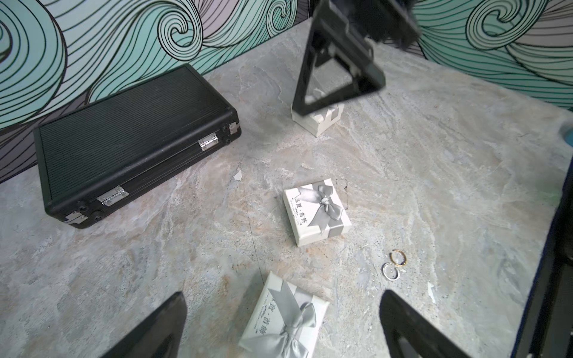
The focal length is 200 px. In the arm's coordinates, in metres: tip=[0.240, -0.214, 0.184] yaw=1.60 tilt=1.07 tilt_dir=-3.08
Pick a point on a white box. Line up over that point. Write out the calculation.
White box: pixel (285, 322)
Going straight down, the gripper lands at: (289, 314)
Error right in the picture: about -0.004 m
Error up in the picture: about -0.007 m
Picture right, in the arm's axes = (cos(yaw), sin(yaw)) = (cos(1.60), sin(1.60)) = (-0.029, 1.000)
Picture up, in the arm's axes = (-sin(yaw), cos(yaw)) = (-1.000, -0.029)
Move = error right * picture right + error up * picture up = -0.004 * (-0.029, 1.000) + (-0.007) * (-1.000, -0.029) = (0.007, -0.004) m
New position = tip + move = (0.240, -0.214) + (0.007, -0.004) = (0.247, -0.218) m
Length of the move = sqrt(0.007^2 + (-0.004)^2) = 0.008 m
Lined up already (within 0.02 m)? 0.008 < 0.02, so yes
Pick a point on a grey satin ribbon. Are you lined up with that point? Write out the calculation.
Grey satin ribbon: pixel (329, 213)
Going straight down, the gripper lands at: (289, 314)
Error right in the picture: about 0.055 m
Error up in the picture: about 0.108 m
Picture right, in the arm's axes = (cos(yaw), sin(yaw)) = (cos(1.60), sin(1.60)) = (-0.029, 1.000)
Picture up, in the arm's axes = (-sin(yaw), cos(yaw)) = (-1.000, -0.029)
Move = error right * picture right + error up * picture up = 0.055 * (-0.029, 1.000) + 0.108 * (-1.000, -0.029) = (-0.110, 0.052) m
New position = tip + move = (0.240, -0.214) + (-0.110, 0.052) = (0.130, -0.162) m
Length of the move = sqrt((-0.110)^2 + 0.052^2) = 0.122 m
Lined up (within 0.02 m)? 0.122 >= 0.02, so no
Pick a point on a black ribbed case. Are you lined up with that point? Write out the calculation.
Black ribbed case: pixel (120, 144)
Going straight down, the gripper lands at: (289, 314)
Error right in the picture: about -0.266 m
Error up in the picture: about 0.216 m
Picture right, in the arm's axes = (cos(yaw), sin(yaw)) = (cos(1.60), sin(1.60)) = (-0.029, 1.000)
Picture up, in the arm's axes = (-sin(yaw), cos(yaw)) = (-1.000, -0.029)
Move = error right * picture right + error up * picture up = -0.266 * (-0.029, 1.000) + 0.216 * (-1.000, -0.029) = (-0.208, -0.272) m
New position = tip + move = (0.240, -0.214) + (-0.208, -0.272) = (0.032, -0.486) m
Length of the move = sqrt((-0.208)^2 + (-0.272)^2) = 0.342 m
Lined up (within 0.02 m)? 0.342 >= 0.02, so no
